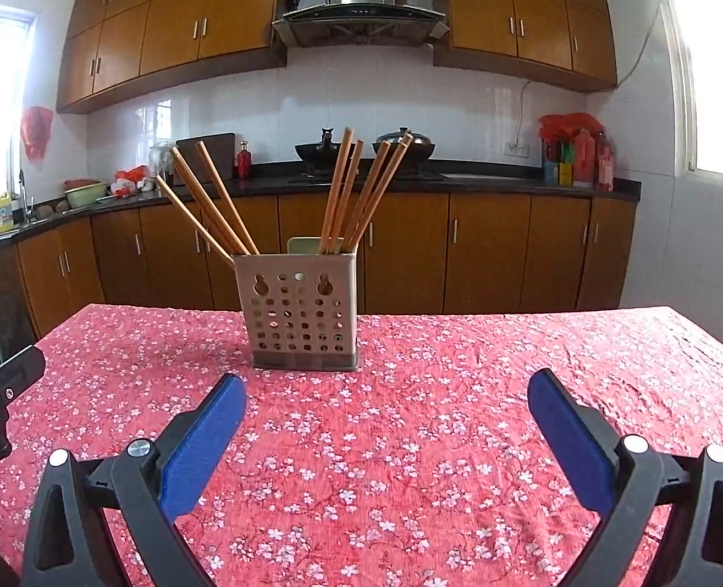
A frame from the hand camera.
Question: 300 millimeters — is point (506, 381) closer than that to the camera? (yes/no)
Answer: No.

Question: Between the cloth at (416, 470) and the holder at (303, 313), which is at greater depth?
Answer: The holder.

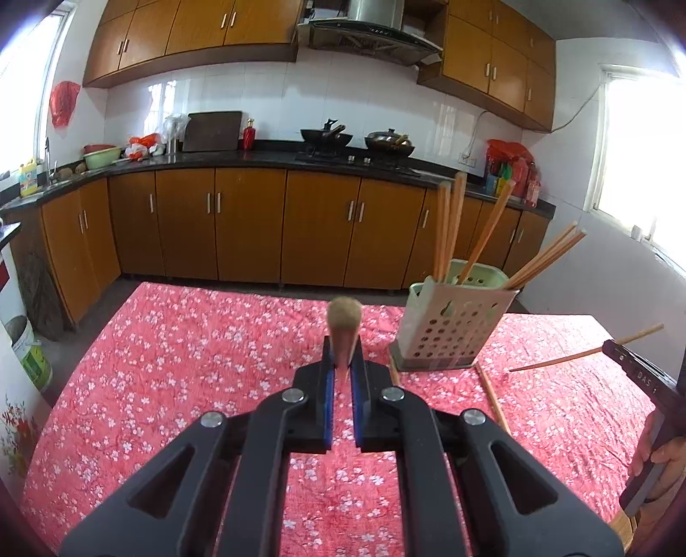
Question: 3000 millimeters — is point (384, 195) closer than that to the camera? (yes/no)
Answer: Yes.

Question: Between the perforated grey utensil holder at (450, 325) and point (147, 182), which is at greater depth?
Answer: Point (147, 182).

